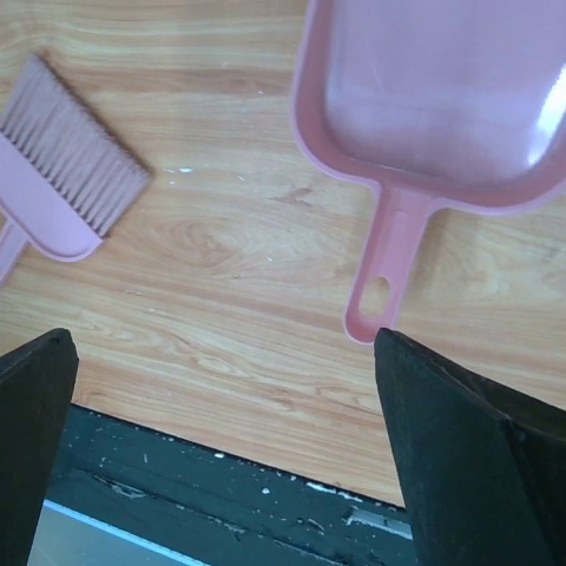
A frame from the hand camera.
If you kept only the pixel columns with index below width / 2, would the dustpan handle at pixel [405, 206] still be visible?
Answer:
no
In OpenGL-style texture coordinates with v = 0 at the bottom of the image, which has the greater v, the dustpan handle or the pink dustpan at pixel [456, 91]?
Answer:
the pink dustpan
